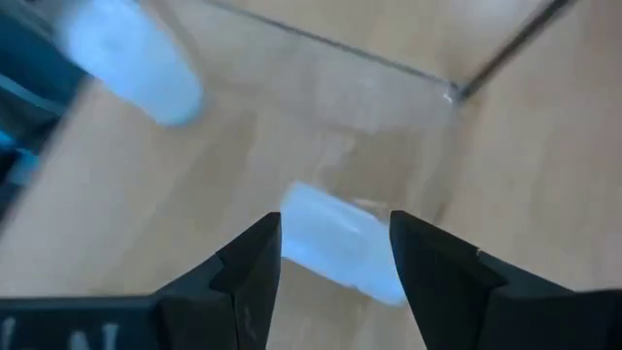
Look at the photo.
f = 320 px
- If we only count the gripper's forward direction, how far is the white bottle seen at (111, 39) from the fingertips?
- Around 3.0 centimeters forward.
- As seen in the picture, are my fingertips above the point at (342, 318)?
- Yes.
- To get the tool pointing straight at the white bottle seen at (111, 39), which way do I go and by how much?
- Slide 8.4 centimeters left and 6.2 centimeters up.
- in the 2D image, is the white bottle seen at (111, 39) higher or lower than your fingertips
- In the 2D image, the white bottle seen at (111, 39) appears higher than the fingertips.
